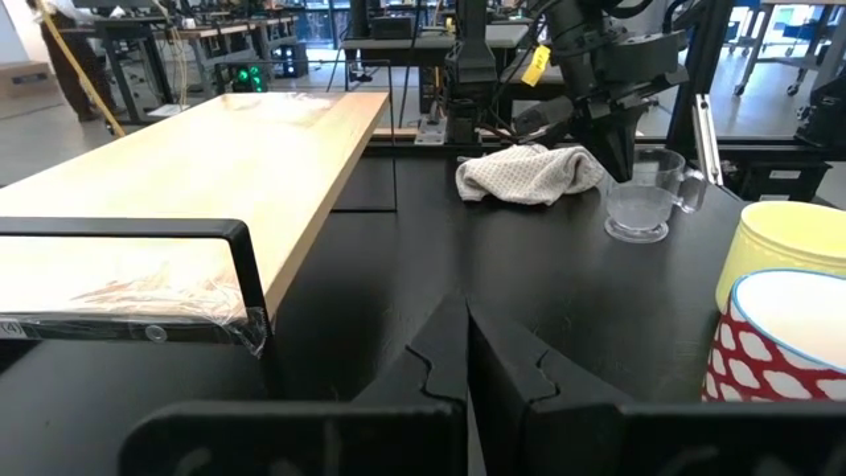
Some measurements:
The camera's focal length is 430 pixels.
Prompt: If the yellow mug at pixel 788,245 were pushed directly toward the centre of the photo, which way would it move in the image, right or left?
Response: left

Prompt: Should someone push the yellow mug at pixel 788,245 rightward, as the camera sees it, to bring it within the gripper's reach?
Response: no

